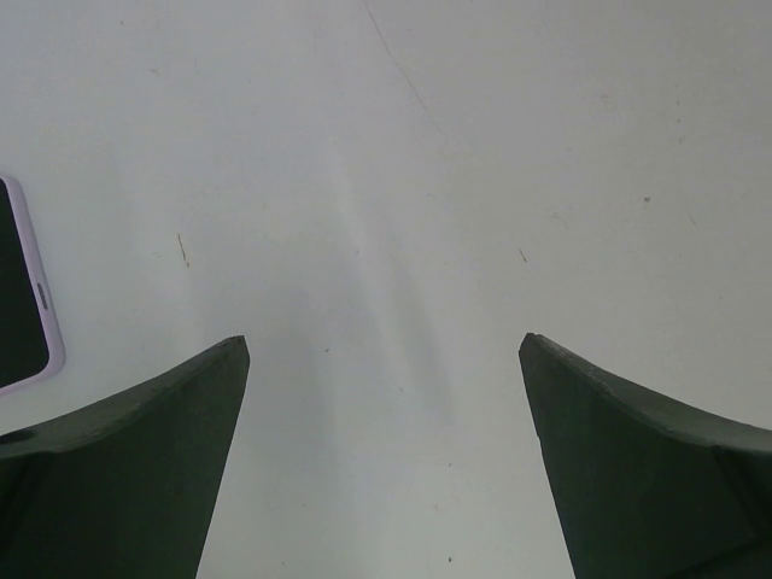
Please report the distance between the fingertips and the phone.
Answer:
The separation between the fingertips and the phone measures 0.280 m.
